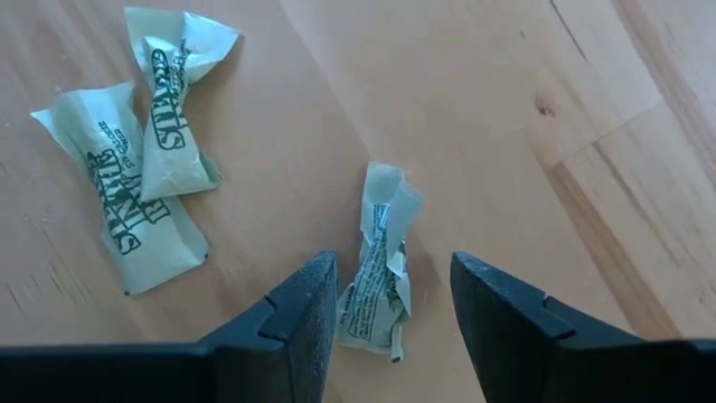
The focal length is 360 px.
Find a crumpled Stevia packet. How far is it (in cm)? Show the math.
Position in the image: (379, 266)
Edges: (366, 349), (400, 168)
Size in the image = √((400 − 366)² + (349 − 168)²) = 184 px
Physical size ≈ 5.6 cm
Depth = focal length × physical size / size in the image = 360 × 5.6 / 184 = 11.0 cm
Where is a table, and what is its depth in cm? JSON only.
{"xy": [628, 91], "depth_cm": 11.1}
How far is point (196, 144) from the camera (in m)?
0.106
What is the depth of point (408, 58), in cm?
11.2
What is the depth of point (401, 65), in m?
0.112
